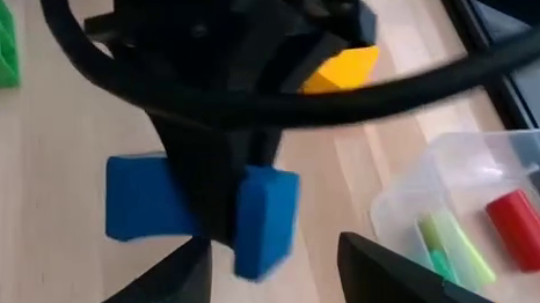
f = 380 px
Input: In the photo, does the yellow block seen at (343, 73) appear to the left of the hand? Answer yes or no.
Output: no
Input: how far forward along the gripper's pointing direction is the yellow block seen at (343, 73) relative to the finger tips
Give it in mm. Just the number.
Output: 227
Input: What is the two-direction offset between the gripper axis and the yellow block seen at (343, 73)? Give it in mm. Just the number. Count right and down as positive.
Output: [74, -40]
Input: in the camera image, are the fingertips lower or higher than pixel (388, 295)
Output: higher
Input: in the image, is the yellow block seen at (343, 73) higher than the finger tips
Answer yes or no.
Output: yes
